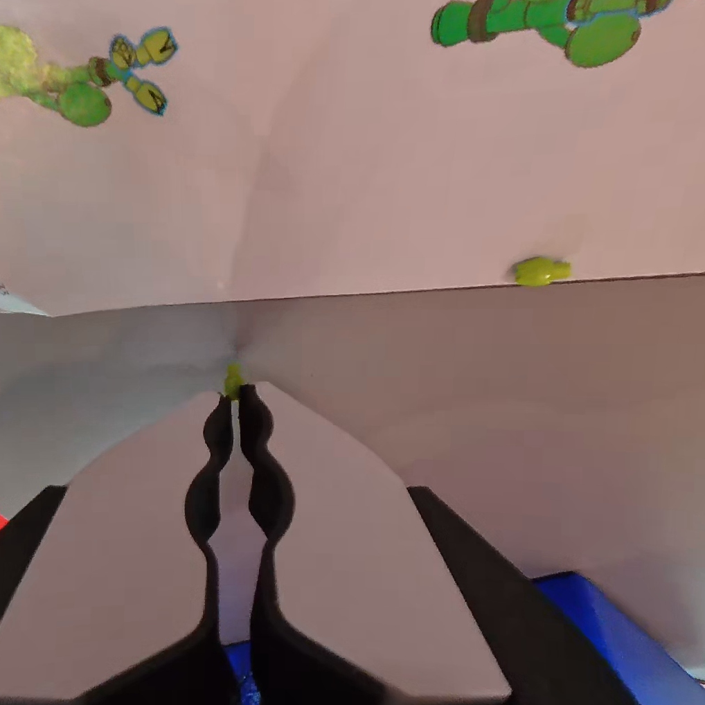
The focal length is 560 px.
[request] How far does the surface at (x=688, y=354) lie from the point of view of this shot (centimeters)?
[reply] 15.0 cm
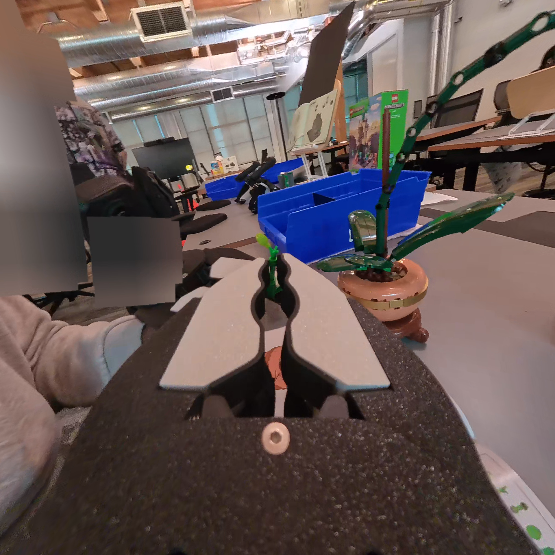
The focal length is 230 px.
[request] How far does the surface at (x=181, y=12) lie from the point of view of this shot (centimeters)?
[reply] 313.5 cm
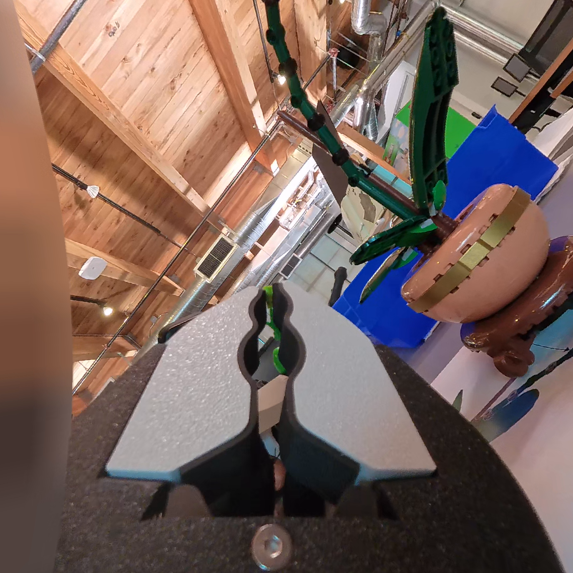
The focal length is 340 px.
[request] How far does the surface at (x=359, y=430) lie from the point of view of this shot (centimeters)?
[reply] 6.9 cm
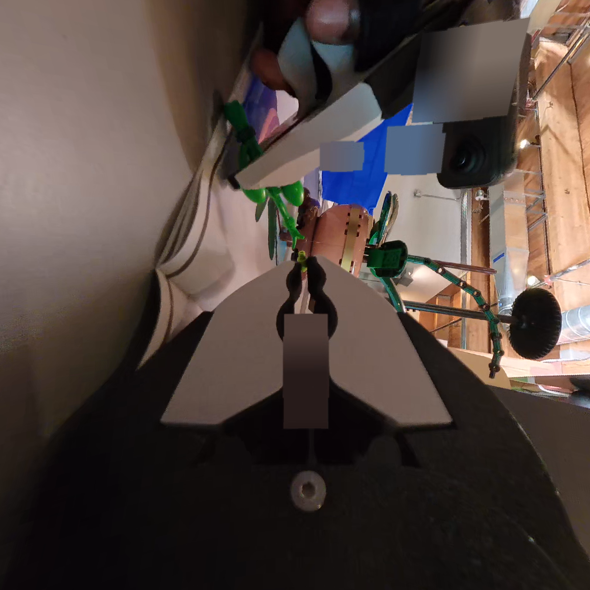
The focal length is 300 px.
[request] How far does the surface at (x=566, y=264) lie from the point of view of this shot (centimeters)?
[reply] 294.5 cm
